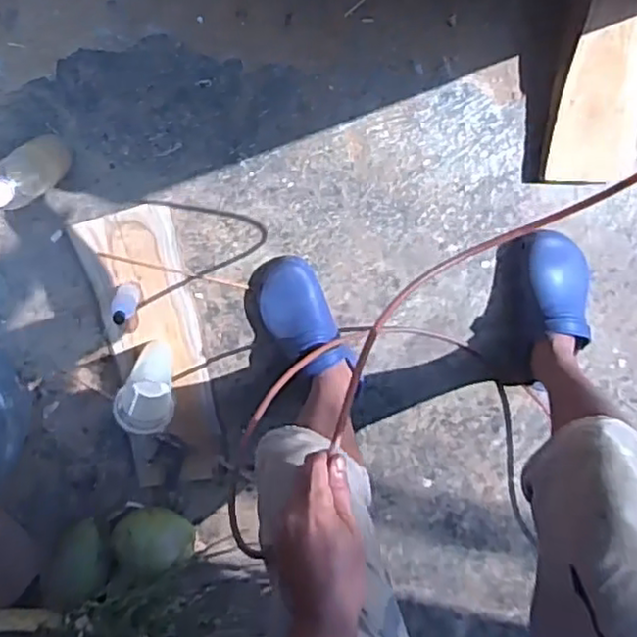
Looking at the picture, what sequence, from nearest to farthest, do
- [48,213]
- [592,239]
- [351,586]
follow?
[351,586] → [48,213] → [592,239]

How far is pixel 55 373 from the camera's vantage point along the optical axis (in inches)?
45.54

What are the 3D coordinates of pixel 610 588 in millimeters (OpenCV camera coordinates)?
(251, 227, 688)

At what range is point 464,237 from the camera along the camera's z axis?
3.685ft

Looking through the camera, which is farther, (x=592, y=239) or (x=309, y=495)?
(x=592, y=239)

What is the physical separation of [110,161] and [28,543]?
2.444 feet

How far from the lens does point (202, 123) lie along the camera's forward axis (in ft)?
3.29

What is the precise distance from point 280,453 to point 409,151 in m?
0.54

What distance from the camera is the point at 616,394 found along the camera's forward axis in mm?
1255

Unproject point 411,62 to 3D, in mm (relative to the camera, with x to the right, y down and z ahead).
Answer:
(152, -428, 1044)

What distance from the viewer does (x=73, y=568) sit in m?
1.24

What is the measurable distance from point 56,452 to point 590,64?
1.13 m

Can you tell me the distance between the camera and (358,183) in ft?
3.50

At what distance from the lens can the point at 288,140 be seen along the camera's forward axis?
3.381 ft

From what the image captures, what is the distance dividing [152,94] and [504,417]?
0.83 meters

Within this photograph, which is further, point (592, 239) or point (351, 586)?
point (592, 239)

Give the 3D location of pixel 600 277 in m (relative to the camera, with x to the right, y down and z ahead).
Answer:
(0.463, -0.084, 1.178)

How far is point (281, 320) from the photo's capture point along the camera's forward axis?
3.564 feet

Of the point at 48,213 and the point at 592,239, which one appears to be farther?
the point at 592,239

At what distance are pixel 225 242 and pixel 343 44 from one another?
0.39 m

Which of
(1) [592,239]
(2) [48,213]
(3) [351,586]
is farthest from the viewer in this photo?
(1) [592,239]

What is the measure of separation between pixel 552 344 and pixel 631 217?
27.3 centimetres

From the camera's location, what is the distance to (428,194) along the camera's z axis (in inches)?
42.96
